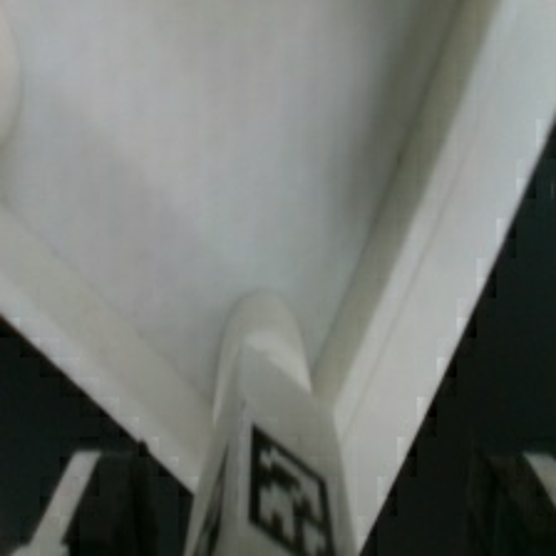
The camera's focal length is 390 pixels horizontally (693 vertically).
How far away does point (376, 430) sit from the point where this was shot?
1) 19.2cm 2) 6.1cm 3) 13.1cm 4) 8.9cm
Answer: 3
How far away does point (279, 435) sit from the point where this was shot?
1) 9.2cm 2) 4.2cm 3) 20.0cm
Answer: 1
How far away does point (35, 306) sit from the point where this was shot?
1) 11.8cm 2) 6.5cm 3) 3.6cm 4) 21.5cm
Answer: 1
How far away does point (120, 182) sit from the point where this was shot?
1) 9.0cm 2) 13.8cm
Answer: 2
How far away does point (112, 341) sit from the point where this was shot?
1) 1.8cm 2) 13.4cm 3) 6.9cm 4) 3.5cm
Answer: 2
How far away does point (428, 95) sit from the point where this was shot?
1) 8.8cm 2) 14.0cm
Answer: 2
